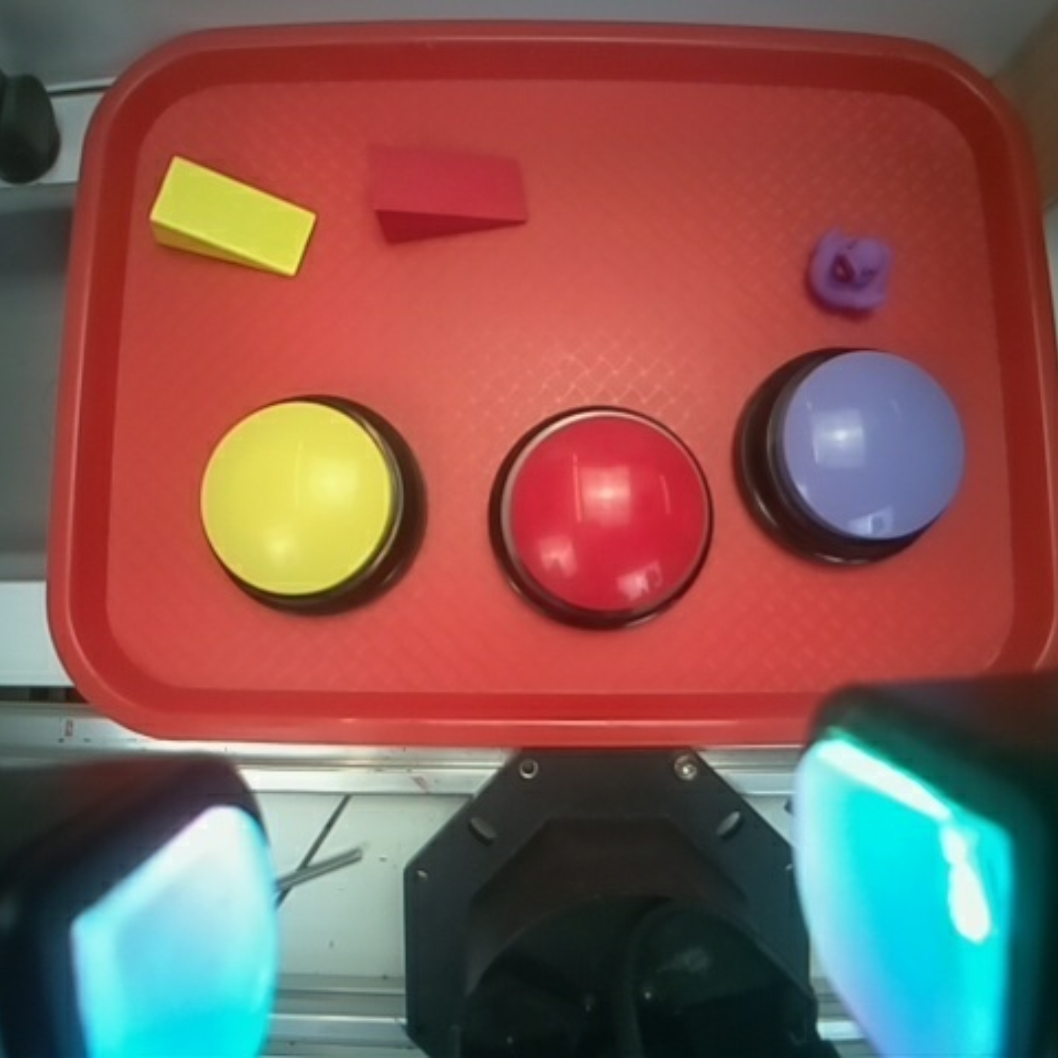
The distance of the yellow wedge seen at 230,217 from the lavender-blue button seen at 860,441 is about 261 millimetres.
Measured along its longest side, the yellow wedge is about 61 millimetres.
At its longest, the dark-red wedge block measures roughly 64 millimetres.
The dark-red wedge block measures 33 millimetres across.
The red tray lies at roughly 287 millimetres from the camera.
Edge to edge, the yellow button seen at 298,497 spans 71 millimetres.
